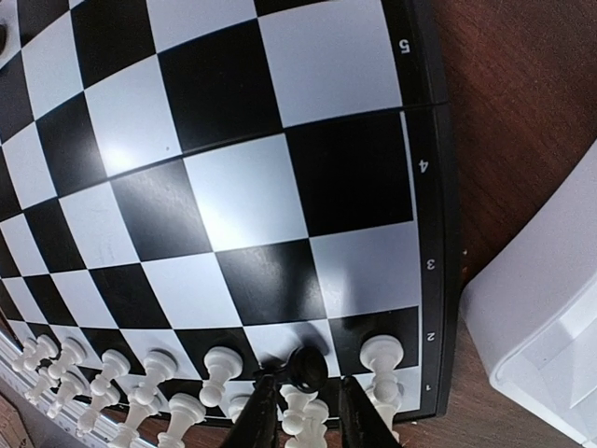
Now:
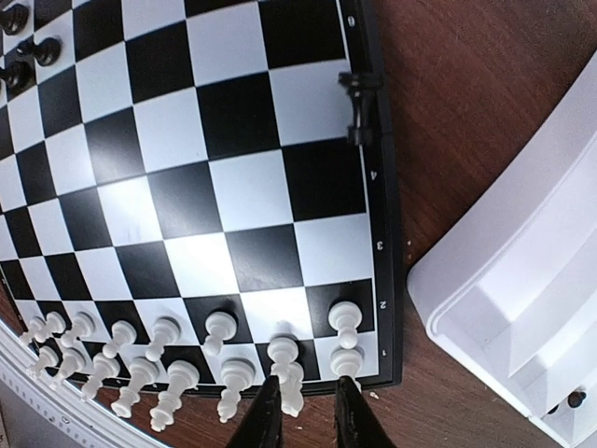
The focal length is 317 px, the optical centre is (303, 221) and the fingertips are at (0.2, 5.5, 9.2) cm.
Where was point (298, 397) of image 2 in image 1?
[321, 443]
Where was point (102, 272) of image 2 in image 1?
[81, 296]
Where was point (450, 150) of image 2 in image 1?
[519, 127]
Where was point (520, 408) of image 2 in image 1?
[573, 435]
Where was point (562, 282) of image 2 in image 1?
out of view
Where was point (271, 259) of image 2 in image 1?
[281, 286]
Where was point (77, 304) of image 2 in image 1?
[64, 329]
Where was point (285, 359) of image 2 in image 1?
[302, 402]
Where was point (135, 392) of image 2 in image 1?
[134, 429]
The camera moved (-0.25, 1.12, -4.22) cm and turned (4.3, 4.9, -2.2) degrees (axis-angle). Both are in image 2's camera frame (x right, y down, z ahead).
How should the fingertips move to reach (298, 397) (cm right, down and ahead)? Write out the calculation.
In image 1: (321, 443)
Lens distortion: too large to triangulate
Depth by eye ≈ 14.2 cm
Right of the camera ≈ -0.3 cm
Down from the camera ≈ 8.8 cm
From the fingertips = (right, down, depth) − fingertips = (-0.3, 8.8, 14.2) − (0.2, 5.5, 9.2) = (-0.5, 3.3, 5.0) cm
Between the fingers? no
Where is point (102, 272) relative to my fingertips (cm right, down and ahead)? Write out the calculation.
In image 1: (81, 296)
Lens distortion: too large to triangulate
Depth by eye ≈ 14.8 cm
Right of the camera ≈ -11.0 cm
Down from the camera ≈ 2.8 cm
From the fingertips = (right, down, depth) − fingertips = (-11.0, 2.8, 14.8) − (0.2, 5.5, 9.2) = (-11.2, -2.7, 5.6) cm
Between the fingers? no
